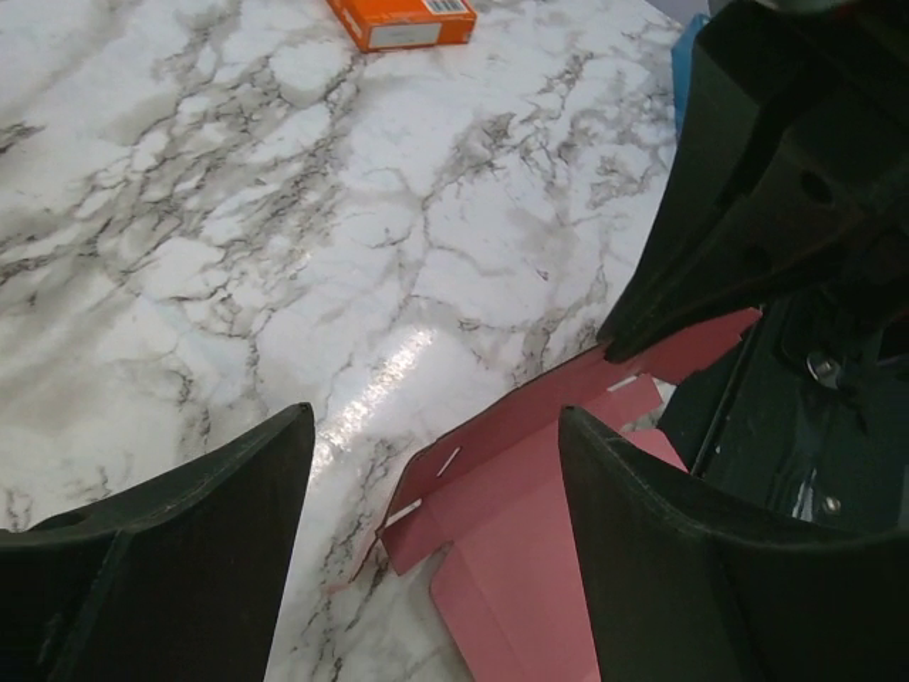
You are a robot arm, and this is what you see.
To grab the orange box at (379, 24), do I steer left or right? Use a full sentence.
The orange box is positioned to the gripper's left.
Tell me how much farther the gripper must advance to line up with the orange box. Use a full sentence.
The forward distance from the fingertips along the gripper's pointing direction to the orange box is 35.5 centimeters.
